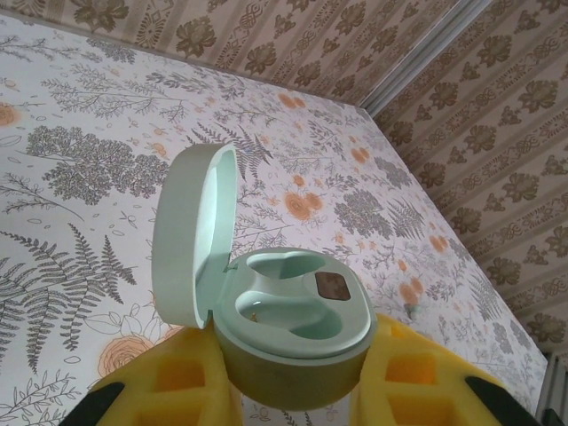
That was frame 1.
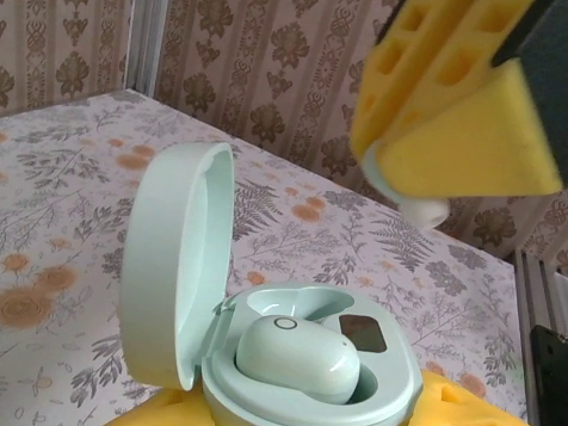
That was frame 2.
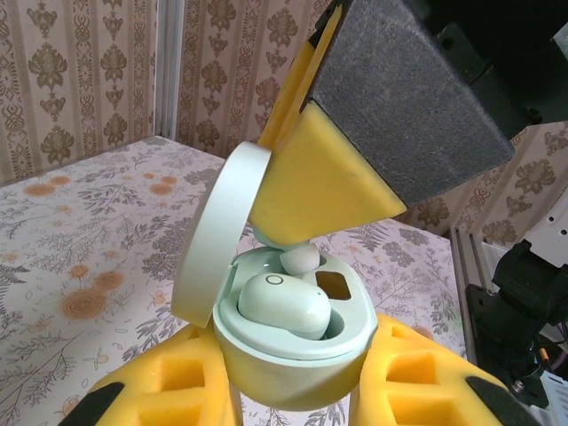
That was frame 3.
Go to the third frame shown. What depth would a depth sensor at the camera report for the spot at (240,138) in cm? about 84.0 centimeters
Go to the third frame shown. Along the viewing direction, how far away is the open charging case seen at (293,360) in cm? about 7.5 centimeters
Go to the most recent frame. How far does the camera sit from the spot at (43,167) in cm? about 61.9 centimeters
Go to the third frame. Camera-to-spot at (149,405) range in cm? about 6.2 centimeters
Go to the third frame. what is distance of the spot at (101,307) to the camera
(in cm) about 37.7 centimeters
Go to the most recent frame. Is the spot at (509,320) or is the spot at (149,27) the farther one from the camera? the spot at (149,27)
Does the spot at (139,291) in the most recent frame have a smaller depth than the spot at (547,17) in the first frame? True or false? true
